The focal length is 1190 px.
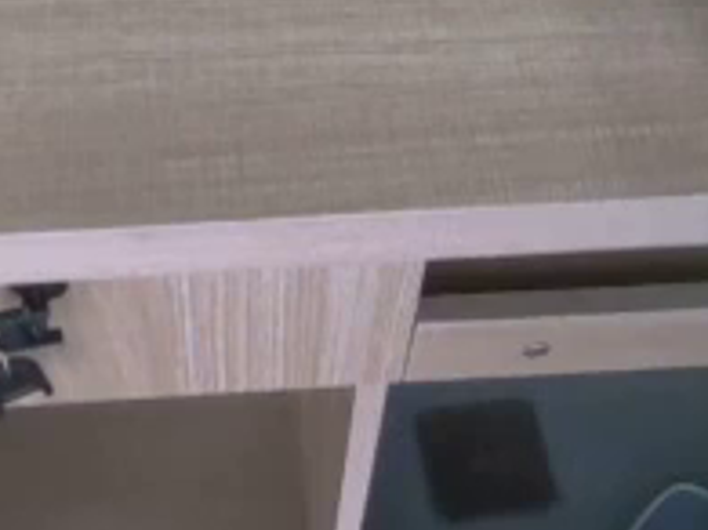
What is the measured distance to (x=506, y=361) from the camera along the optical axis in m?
0.529

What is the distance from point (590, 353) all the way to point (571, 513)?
61.2cm

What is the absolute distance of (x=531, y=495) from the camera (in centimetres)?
111.3

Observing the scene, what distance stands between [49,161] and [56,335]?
69mm

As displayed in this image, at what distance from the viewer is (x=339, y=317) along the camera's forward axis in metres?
0.479

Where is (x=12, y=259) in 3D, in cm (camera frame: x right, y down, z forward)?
(-11.4, -0.1, 38.9)

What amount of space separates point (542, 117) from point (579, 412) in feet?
2.536

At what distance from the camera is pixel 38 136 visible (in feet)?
1.332

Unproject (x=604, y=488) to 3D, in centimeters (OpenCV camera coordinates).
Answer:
(22.9, 20.8, 112.4)

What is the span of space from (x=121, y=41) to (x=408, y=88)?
106 mm

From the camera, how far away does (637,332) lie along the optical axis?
52.0 cm

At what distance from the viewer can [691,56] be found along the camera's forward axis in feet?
1.485

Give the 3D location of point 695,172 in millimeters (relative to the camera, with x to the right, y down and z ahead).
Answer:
(115, -31, 421)

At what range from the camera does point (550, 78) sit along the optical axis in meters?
0.441

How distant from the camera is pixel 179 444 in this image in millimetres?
989

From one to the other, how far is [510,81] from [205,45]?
111 millimetres

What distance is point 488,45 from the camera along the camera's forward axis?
448 mm
